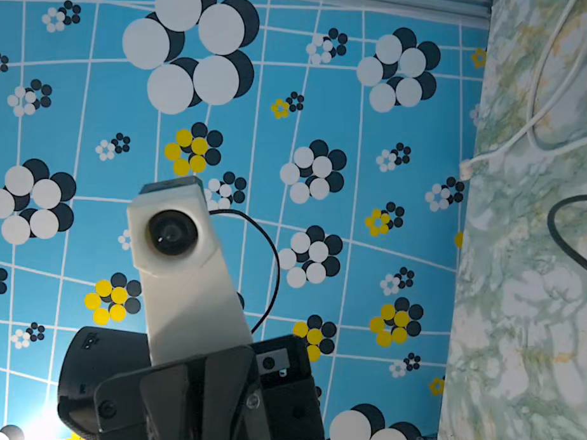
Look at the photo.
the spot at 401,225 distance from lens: 30.1 in
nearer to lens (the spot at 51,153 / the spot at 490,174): the spot at 490,174
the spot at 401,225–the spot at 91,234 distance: 21.6 in
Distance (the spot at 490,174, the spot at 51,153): 28.0 in
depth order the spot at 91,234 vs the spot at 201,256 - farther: the spot at 91,234
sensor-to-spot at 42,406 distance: 29.3 in
